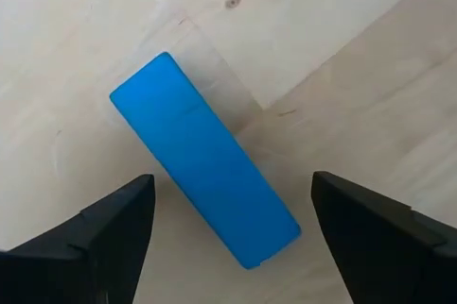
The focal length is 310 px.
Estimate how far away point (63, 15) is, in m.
0.106
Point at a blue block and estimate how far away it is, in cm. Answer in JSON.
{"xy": [204, 201], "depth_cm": 9.7}
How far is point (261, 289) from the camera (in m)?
0.120
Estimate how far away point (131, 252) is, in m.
0.085
